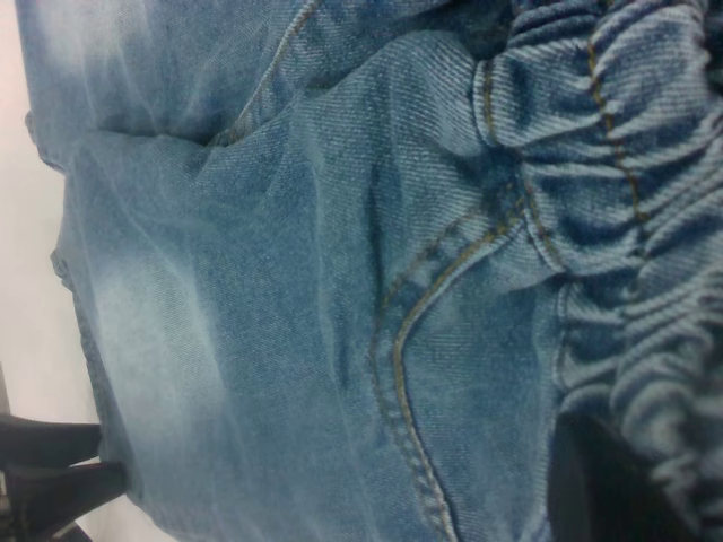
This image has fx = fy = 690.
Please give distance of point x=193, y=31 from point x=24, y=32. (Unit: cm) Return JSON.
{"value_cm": 22.5}

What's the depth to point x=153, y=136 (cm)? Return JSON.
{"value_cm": 32.5}

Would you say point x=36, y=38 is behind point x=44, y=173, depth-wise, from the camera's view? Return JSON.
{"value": false}

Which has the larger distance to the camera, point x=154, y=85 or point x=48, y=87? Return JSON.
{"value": "point x=48, y=87"}

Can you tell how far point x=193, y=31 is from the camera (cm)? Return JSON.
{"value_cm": 27.8}

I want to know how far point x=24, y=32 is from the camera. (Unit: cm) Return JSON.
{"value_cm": 44.0}

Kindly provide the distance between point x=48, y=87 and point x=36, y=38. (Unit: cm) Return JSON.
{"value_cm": 2.9}

